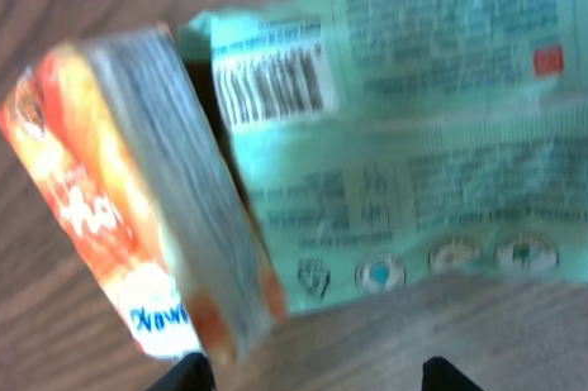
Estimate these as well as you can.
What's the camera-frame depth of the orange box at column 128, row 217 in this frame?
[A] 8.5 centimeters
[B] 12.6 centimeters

[A]

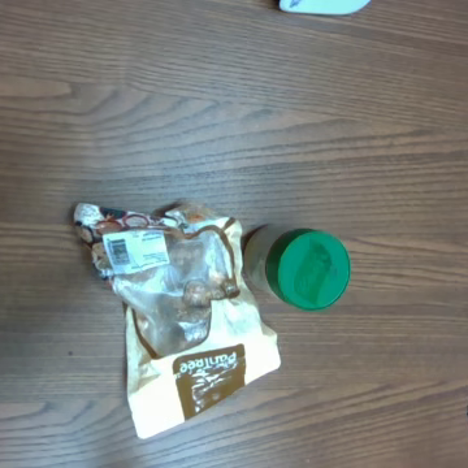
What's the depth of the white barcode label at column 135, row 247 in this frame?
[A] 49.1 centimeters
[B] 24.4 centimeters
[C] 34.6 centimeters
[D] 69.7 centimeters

[C]

